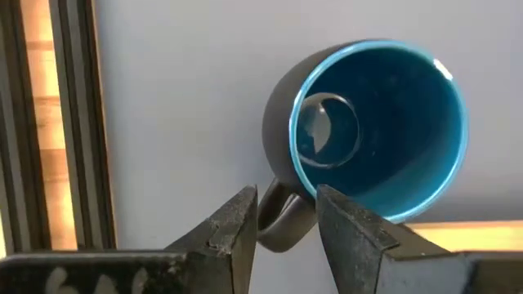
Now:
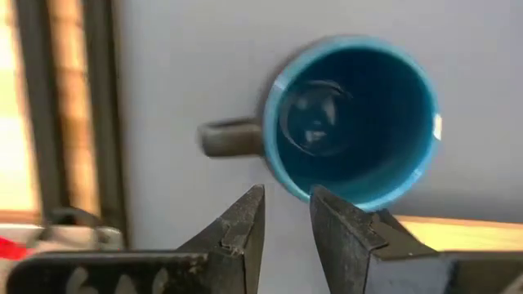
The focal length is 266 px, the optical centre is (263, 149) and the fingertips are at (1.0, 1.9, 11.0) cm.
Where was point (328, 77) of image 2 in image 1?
[330, 88]
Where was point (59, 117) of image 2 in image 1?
[36, 151]
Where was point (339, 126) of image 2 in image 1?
[347, 135]
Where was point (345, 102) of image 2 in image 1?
[350, 112]
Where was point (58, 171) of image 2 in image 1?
[34, 210]
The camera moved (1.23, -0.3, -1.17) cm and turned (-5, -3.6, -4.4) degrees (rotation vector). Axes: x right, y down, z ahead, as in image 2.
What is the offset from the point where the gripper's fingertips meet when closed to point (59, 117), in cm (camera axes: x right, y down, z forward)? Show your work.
Match in image 1: (36, 151)
Lens distortion: small
Corrected for the turn = (36, 151) rotated by (5, 3.6, 4.4) degrees = (64, 112)
Shift in x = 64 − 59 = 5 px, too small to triangulate
Estimated depth ≈ 23.2 cm
Right of the camera ≈ -18.1 cm
Down from the camera ≈ -2.9 cm
From the fingertips = (right, down, depth) − fingertips = (-18.1, -2.9, 23.2) − (1.0, 1.9, 11.0) = (-19.1, -4.8, 12.2) cm
Is that point where the fingertips would close? no
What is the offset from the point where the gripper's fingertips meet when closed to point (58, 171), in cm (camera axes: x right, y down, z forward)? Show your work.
Match in image 1: (34, 210)
Lens distortion: small
Corrected for the turn = (34, 210) rotated by (5, 3.6, 4.4) degrees = (61, 168)
Shift in x = 61 − 58 = 3 px, too small to triangulate
Estimated depth ≈ 23.4 cm
Right of the camera ≈ -18.4 cm
Down from the camera ≈ 1.9 cm
From the fingertips = (right, down, depth) − fingertips = (-18.4, 1.9, 23.4) − (1.0, 1.9, 11.0) = (-19.4, 0.0, 12.4) cm
Is that point where the fingertips would close? no
